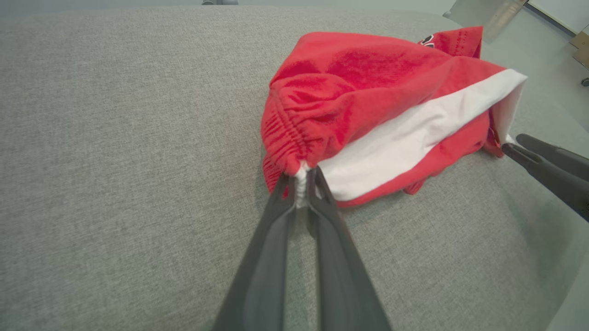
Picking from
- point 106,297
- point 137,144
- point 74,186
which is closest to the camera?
point 106,297

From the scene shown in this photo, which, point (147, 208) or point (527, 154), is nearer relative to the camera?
point (147, 208)

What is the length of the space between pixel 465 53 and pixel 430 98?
80mm

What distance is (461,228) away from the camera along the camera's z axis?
0.574ft

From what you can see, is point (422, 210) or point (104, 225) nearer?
point (104, 225)

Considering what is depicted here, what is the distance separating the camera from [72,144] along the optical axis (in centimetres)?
13.7

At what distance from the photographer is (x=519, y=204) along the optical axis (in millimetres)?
208

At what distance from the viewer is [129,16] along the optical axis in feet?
0.759

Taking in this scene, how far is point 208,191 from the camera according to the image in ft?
0.461

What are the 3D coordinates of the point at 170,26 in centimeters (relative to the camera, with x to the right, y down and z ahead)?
(-13.0, -13.8, 23.1)

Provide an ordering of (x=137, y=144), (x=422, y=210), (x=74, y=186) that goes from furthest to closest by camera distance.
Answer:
(x=422, y=210) > (x=137, y=144) > (x=74, y=186)

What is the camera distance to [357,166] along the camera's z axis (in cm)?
12.8

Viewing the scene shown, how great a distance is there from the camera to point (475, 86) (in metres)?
0.159

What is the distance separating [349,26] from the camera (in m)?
0.321

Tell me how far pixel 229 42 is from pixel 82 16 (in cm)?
15.1

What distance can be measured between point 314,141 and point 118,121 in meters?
0.141

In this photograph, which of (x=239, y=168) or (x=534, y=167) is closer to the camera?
(x=239, y=168)

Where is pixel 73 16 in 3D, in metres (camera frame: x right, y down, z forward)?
(-0.224, -0.144, 0.214)

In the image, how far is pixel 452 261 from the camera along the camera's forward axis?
159 mm

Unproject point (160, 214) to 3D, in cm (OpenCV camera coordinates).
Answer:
(-7.7, 3.2, 12.7)

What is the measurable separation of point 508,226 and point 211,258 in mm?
243

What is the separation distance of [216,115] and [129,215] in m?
0.088

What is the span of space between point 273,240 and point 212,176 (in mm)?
93
